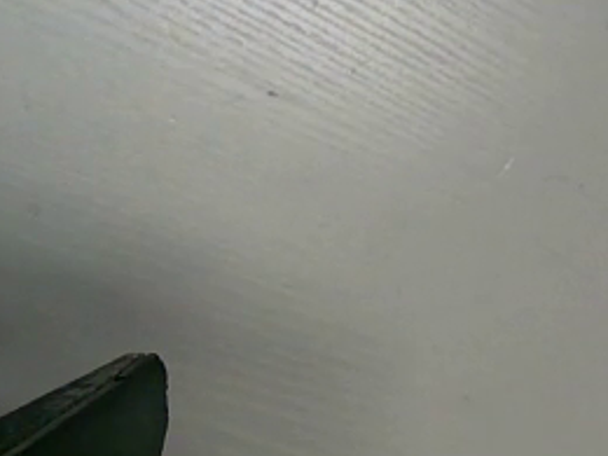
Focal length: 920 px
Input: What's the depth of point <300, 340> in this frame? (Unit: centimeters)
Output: Around 29.5 centimeters.
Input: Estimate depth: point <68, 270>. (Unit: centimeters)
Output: Estimated at 27.5 centimeters.
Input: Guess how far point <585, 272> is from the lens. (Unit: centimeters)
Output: Looks like 31.5 centimeters.
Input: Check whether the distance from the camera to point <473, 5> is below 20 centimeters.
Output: no
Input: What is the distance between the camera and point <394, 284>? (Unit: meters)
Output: It's 0.299 meters away.
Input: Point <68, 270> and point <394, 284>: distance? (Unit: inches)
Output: Looks like 3.9 inches.
